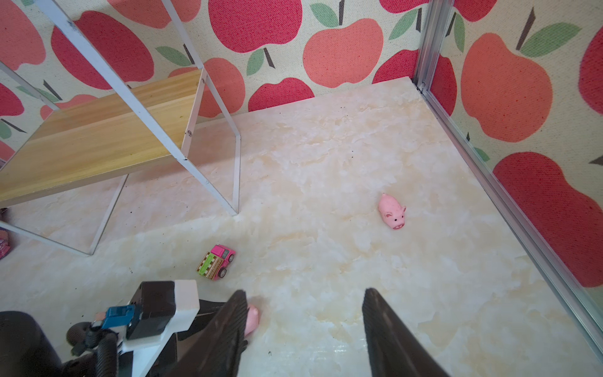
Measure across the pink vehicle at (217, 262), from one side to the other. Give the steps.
Real span: about 3.5 cm
Edge pixels: (204, 256), (225, 267)
Span in pixels = sqrt((225 - 204)^2 + (267 - 256)^2) = 24 px
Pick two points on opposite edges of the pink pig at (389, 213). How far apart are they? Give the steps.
Real span: about 3.4 cm
Edge pixels: (384, 221), (398, 202)
Span in pixels = sqrt((398 - 384)^2 + (221 - 202)^2) = 24 px
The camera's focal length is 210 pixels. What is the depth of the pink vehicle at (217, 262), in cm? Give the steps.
Depth = focal length * real span / span in pixels = 210 * 3.5 / 24 = 30.6 cm
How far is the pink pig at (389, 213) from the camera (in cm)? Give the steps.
Depth = focal length * real span / span in pixels = 210 * 3.4 / 24 = 29.8 cm
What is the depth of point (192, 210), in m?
0.408
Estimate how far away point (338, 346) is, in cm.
25.1
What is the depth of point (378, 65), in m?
0.522
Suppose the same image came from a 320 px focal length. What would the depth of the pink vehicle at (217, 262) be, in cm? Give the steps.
Depth = focal length * real span / span in pixels = 320 * 3.5 / 24 = 46.7 cm
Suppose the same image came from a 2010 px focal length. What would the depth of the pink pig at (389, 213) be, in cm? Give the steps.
Depth = focal length * real span / span in pixels = 2010 * 3.4 / 24 = 284.8 cm
